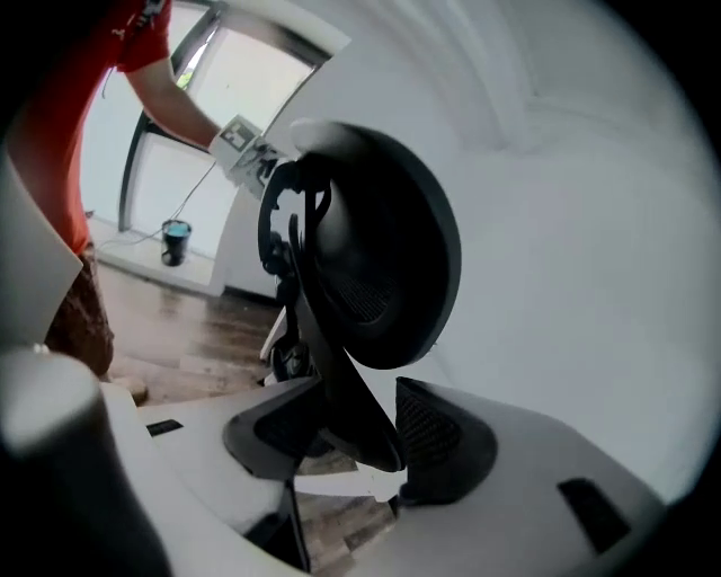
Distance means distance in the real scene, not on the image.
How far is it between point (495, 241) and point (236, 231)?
1725mm

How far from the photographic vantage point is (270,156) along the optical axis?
278 millimetres

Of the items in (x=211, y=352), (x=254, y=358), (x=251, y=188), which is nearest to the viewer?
(x=251, y=188)

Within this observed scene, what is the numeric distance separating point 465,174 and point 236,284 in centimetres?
199.3

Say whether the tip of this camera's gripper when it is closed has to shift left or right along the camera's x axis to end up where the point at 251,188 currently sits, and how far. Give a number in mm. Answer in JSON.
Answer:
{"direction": "left", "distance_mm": 226}

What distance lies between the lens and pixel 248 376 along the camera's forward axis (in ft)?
2.75

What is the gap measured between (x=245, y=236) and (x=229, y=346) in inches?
31.64

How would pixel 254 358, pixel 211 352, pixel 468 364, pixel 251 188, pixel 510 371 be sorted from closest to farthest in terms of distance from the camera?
pixel 251 188, pixel 510 371, pixel 468 364, pixel 211 352, pixel 254 358

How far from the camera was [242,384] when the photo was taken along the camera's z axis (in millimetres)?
781

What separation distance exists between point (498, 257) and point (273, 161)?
3.440 ft

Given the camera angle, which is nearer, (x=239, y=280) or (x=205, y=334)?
(x=205, y=334)

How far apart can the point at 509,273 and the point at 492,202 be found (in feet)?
1.57

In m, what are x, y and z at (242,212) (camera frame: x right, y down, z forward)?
(-0.869, -0.560, 1.048)

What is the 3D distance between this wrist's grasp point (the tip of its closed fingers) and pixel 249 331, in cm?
129.3

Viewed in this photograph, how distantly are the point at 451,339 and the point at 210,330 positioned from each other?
1392 millimetres

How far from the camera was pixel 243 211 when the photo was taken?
3.436 feet

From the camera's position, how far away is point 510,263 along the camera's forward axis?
71.2 centimetres

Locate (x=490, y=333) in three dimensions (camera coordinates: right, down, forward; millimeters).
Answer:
(544, 188, 599)

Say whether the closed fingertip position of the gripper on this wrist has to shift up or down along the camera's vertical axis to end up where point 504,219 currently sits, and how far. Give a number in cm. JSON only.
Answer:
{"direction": "up", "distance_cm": 45.3}

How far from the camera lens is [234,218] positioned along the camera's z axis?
3.407ft

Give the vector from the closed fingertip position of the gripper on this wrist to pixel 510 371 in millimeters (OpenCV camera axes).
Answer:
(569, 258, 368)

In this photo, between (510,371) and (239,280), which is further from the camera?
(239,280)

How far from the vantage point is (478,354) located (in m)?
0.60

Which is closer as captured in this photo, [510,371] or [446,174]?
[510,371]

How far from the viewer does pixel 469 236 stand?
90.6 cm

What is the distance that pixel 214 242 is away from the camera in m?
1.10

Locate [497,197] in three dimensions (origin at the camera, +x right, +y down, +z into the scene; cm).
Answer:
(85.1, -56.4, 81.6)
